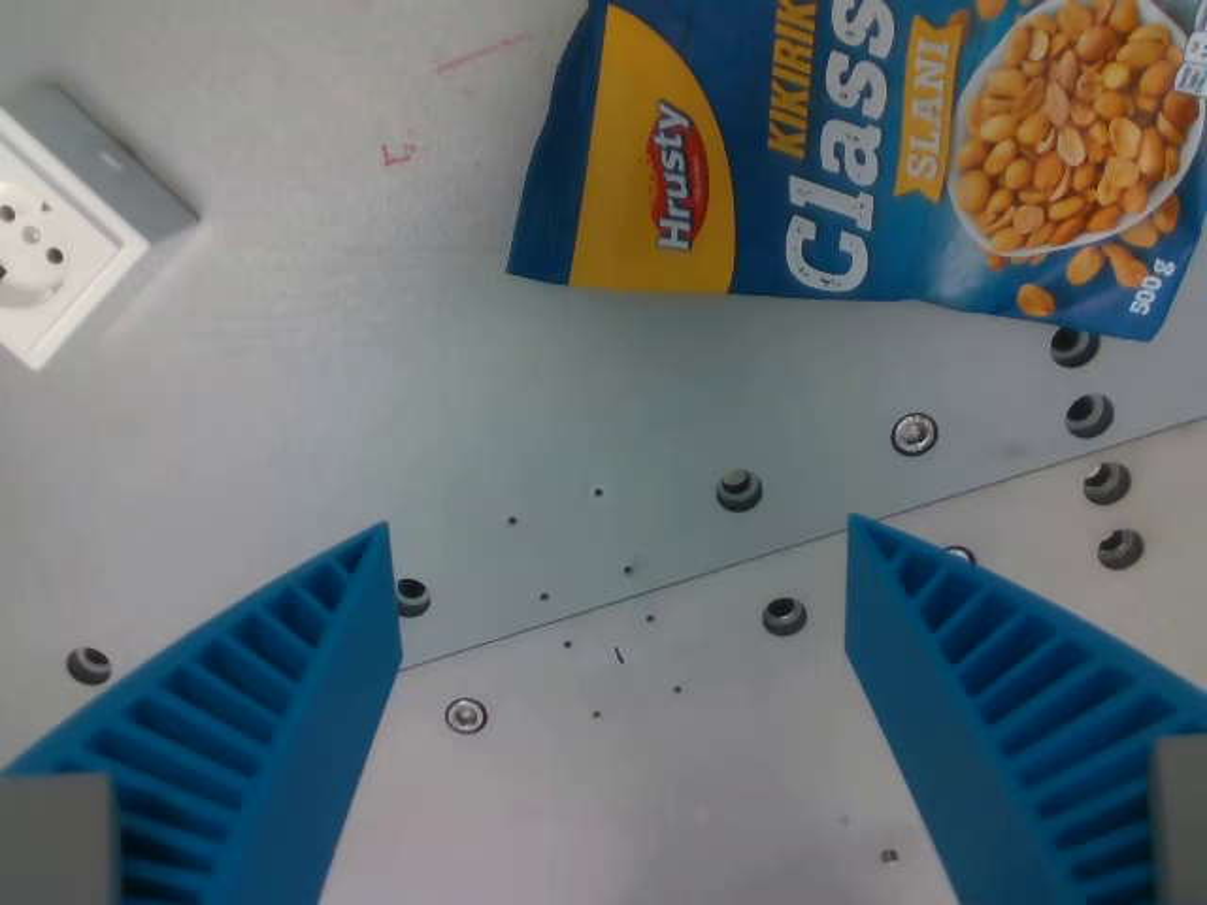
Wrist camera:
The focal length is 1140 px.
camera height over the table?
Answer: Roughly 41.3 centimetres
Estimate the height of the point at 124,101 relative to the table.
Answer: Roughly 0.0 centimetres
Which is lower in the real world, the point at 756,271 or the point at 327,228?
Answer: The point at 327,228
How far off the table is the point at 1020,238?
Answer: Roughly 2.1 centimetres
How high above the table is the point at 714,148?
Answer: Roughly 3.0 centimetres
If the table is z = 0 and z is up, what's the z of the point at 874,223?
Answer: Roughly 2.9 centimetres
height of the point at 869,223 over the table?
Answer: Roughly 2.9 centimetres
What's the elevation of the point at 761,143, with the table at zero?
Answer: Roughly 2.9 centimetres
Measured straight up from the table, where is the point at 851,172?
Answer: Roughly 2.9 centimetres
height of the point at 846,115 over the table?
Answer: Roughly 2.8 centimetres
